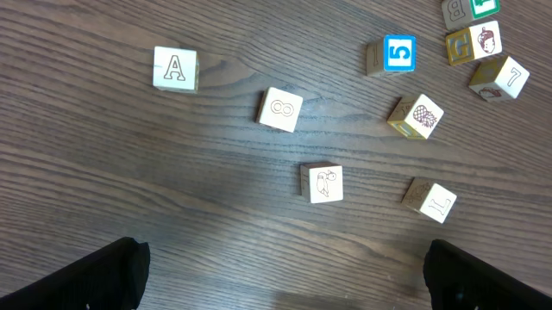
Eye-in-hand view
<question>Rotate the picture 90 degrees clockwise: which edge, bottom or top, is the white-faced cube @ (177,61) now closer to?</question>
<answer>Top.</answer>
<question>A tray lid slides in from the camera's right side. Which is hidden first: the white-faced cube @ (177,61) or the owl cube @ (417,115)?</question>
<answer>The owl cube.</answer>
